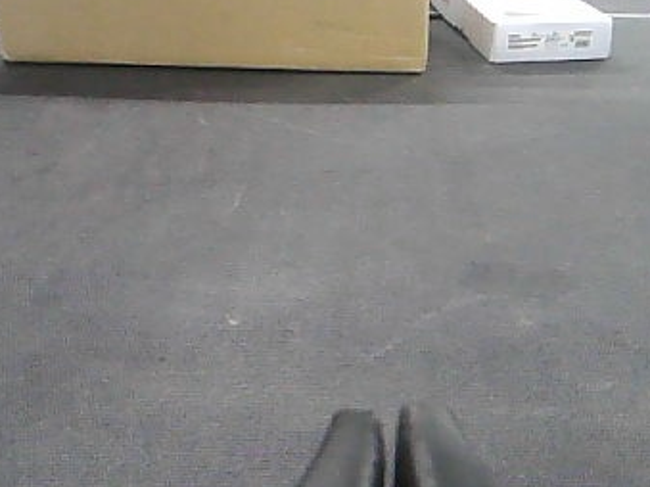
### Give me the depth of pixel x=330, y=386. (in cm)
45.9 cm.

### Find the depth of pixel x=98, y=361. (in cm)
48.5 cm.

### For the log: distance between pixel x=152, y=378 and pixel x=616, y=229 in cm?
32.8 cm.

### Please tell me the depth of pixel x=91, y=8 as seen from the camera. (in cm)
102.1 cm.

### What distance separates pixel x=616, y=229 from the camera in cm?
62.6 cm.

### I'd like to know which is nearer the camera: pixel x=152, y=378 or pixel x=635, y=33.
Pixel x=152, y=378.

### Please report the distance between the lens and pixel x=574, y=35. (in cm)
105.6 cm.

### What's the distance between pixel x=574, y=35 and pixel x=635, y=33 in cm?
18.8 cm.

